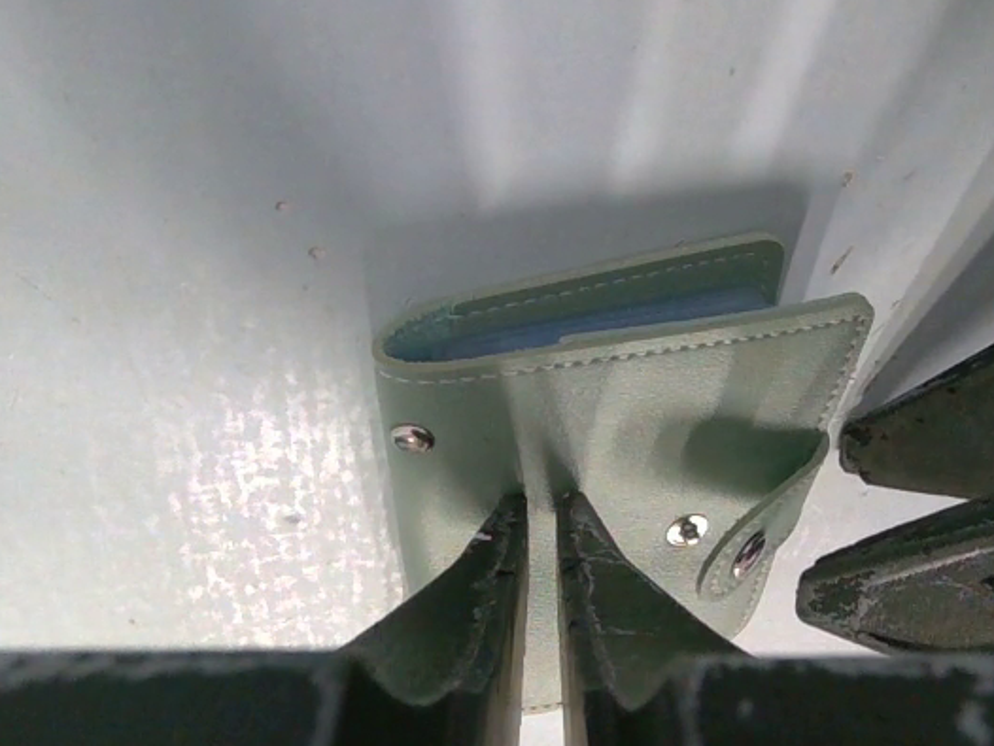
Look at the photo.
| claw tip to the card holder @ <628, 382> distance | 3 cm |
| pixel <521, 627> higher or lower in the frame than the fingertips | Lower |
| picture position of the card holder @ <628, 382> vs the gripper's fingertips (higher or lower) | Higher |
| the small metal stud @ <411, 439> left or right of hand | Left |
